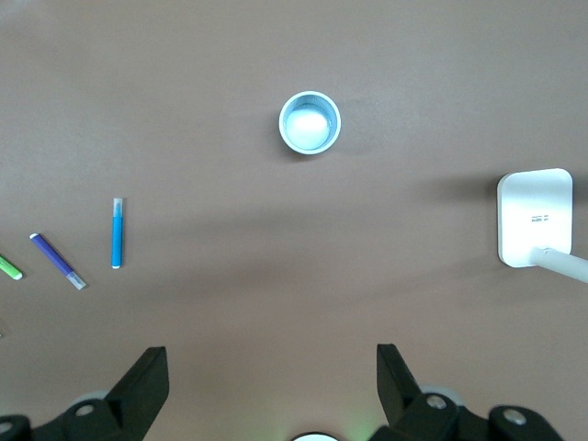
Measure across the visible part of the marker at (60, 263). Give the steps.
Actual size ≈ 13.0 cm
Endpoints: (32, 234), (83, 287)
Apparent size = √((83 - 32)² + (287 - 234)²) = 74 px
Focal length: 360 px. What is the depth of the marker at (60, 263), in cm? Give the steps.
Distance from the camera = focal length × actual size / apparent size = 360 × 13.0 / 74 = 63.2 cm
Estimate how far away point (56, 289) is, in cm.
67.6
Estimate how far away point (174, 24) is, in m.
0.586
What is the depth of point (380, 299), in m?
0.663
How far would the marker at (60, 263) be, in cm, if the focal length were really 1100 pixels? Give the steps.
Distance from the camera = focal length × actual size / apparent size = 1100 × 13.0 / 74 = 193.2 cm
